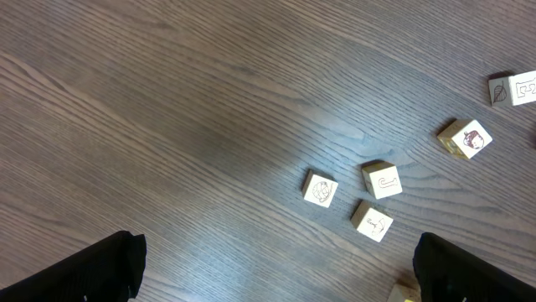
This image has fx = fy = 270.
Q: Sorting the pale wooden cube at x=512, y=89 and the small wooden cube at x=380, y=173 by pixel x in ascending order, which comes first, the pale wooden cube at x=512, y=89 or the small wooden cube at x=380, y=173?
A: the small wooden cube
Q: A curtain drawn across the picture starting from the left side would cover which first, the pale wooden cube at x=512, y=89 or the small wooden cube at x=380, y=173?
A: the small wooden cube
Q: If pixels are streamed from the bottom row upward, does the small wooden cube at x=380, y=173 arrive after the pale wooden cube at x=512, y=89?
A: no
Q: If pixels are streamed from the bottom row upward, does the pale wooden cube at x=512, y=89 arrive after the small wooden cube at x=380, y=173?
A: yes
